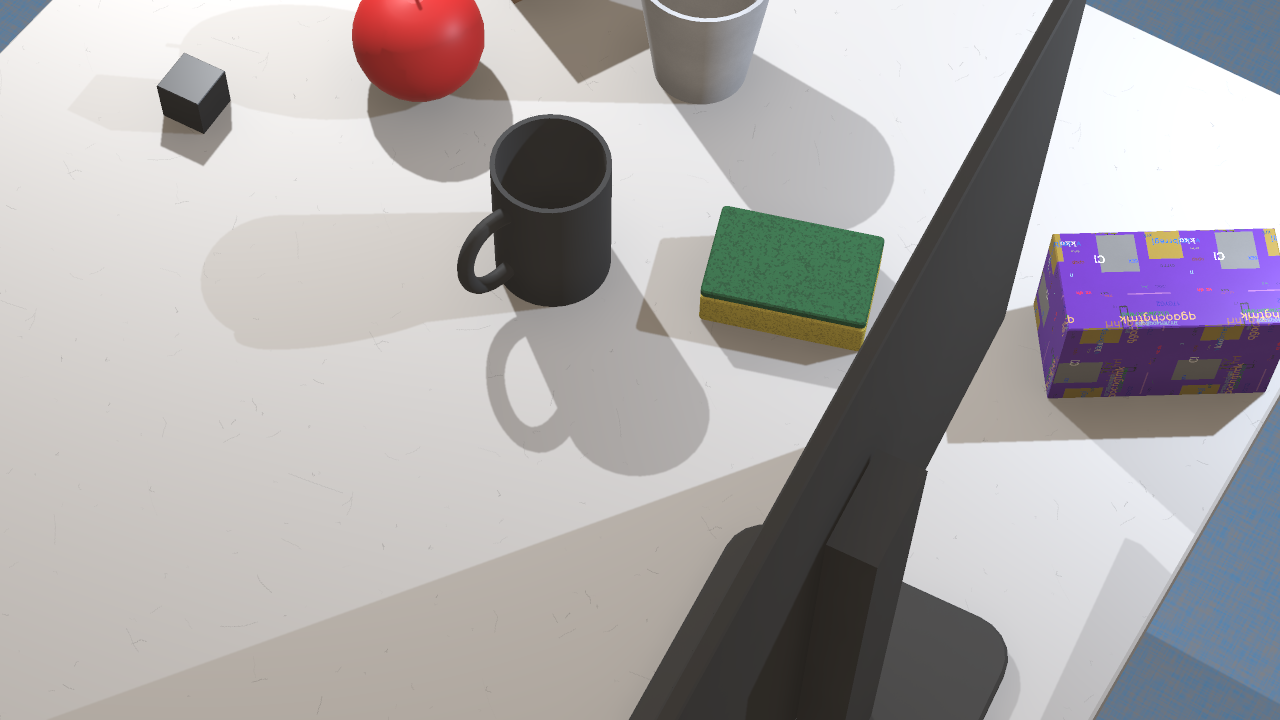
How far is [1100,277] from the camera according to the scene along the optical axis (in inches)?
56.32

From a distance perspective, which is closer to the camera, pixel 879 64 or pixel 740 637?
pixel 740 637

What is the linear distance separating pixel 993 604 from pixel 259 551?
0.414 meters

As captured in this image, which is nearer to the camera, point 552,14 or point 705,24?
point 705,24

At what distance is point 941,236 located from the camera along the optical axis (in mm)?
1062

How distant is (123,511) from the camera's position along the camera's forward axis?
142.7 cm

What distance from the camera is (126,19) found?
1.616 metres

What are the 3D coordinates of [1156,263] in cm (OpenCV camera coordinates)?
(29.6, -5.5, 143.6)

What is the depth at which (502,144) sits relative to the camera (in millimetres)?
1451

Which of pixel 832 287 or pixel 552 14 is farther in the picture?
pixel 552 14

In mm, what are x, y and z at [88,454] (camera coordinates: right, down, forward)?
(-318, 54, 1446)

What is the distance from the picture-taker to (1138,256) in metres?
1.439

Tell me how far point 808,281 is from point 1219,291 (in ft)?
0.775

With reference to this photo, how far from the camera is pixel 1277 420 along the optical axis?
2430 millimetres

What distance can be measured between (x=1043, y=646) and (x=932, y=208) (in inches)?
11.79

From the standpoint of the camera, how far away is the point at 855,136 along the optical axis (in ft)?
5.168

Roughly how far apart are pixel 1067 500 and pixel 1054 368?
0.077 metres
